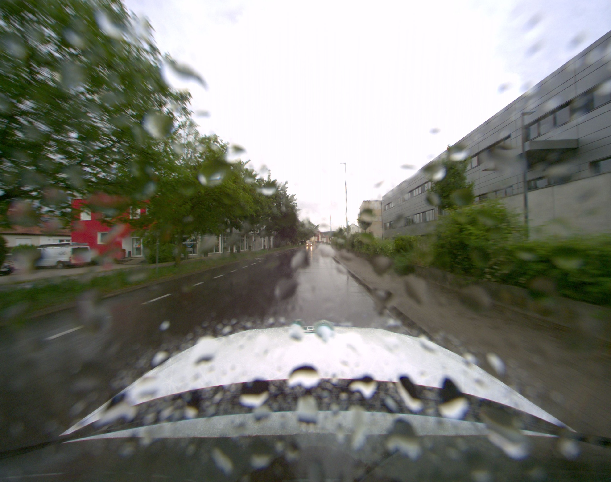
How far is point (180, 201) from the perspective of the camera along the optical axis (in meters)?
10.5

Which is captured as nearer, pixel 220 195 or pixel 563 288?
pixel 563 288

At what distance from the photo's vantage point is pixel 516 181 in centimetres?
1759

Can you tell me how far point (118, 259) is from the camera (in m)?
24.1

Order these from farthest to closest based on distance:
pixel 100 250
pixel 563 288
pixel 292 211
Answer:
1. pixel 292 211
2. pixel 100 250
3. pixel 563 288

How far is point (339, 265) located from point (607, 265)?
12233 millimetres

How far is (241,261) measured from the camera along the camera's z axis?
60.4ft

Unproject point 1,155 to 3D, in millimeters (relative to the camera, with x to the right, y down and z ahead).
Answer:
(-5574, -1499, 4131)

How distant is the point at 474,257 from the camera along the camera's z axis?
5.24 metres

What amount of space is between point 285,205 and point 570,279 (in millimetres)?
32810

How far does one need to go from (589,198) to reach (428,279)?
32.6ft

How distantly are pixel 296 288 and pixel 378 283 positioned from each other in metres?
2.71

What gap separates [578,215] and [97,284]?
66.3ft

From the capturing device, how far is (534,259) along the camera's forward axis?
152 inches

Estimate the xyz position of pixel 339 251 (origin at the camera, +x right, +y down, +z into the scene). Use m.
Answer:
(3.80, 1.57, 29.44)

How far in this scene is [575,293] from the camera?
3337 mm

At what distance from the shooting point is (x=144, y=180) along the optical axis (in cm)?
758

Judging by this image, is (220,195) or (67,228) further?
(220,195)

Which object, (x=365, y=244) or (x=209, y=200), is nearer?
(x=209, y=200)

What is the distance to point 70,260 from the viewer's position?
20.8 meters

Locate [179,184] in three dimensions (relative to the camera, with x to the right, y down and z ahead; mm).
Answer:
(-4780, -2005, 8411)

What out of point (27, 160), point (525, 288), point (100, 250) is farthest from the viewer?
point (100, 250)

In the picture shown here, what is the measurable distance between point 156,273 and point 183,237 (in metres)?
3.20
